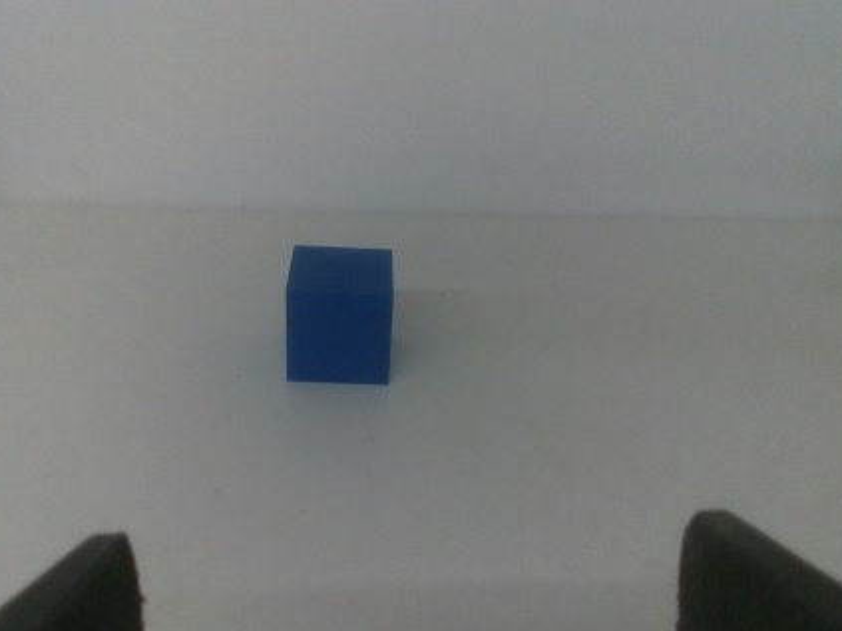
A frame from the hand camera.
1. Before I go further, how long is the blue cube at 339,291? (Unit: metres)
It's 0.07 metres long.
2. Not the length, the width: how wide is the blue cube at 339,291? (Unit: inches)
I'd put it at 2 inches.
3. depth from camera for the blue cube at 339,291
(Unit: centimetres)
About 41 centimetres.
